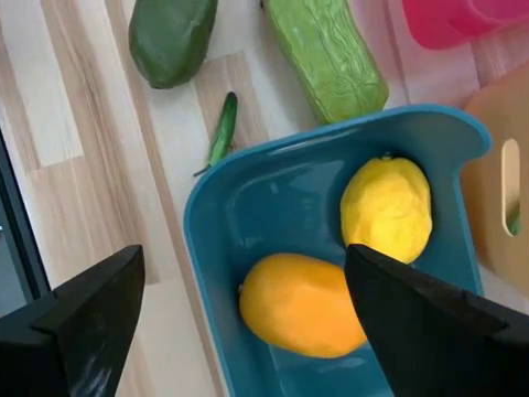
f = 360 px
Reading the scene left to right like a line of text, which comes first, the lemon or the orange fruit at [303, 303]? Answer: the orange fruit
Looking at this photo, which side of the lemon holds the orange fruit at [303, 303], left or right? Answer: left
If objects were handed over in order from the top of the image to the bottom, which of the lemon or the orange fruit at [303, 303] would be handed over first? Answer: the lemon
